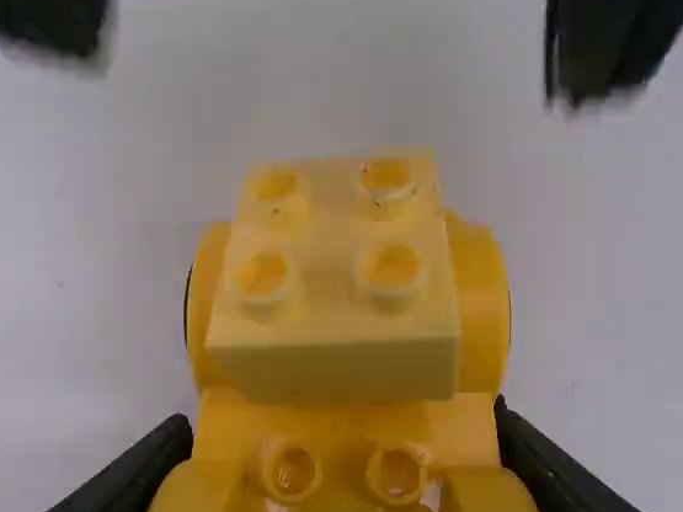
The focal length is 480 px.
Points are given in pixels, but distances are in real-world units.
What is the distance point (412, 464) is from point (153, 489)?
0.126 feet

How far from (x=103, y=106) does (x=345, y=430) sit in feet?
0.452

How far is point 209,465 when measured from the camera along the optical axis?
71 mm

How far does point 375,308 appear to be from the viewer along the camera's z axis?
6.5 centimetres

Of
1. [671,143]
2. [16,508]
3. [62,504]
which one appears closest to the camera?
[62,504]

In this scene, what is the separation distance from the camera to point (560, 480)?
2.57 inches

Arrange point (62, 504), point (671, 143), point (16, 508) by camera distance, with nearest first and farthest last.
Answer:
point (62, 504), point (16, 508), point (671, 143)

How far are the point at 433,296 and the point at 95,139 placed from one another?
0.440ft

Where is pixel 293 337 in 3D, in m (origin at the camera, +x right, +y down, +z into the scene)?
(-0.006, 0.011, 0.064)

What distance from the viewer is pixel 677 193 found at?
0.145 metres

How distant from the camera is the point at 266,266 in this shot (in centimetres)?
6.8

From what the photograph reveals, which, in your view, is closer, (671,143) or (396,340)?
(396,340)

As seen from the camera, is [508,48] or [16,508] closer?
[16,508]

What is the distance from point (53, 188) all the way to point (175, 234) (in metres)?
0.043

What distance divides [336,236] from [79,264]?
4.01 inches

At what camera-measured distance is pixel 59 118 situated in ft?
0.513

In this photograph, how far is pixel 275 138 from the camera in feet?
0.502

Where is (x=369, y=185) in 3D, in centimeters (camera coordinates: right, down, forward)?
(0.4, -1.1, 7.5)

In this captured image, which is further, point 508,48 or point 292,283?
point 508,48

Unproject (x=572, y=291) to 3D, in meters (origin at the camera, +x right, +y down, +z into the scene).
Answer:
(0.065, 0.010, 0.134)

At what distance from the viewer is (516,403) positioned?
0.123m

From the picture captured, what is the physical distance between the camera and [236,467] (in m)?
0.072

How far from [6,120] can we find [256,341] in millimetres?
146
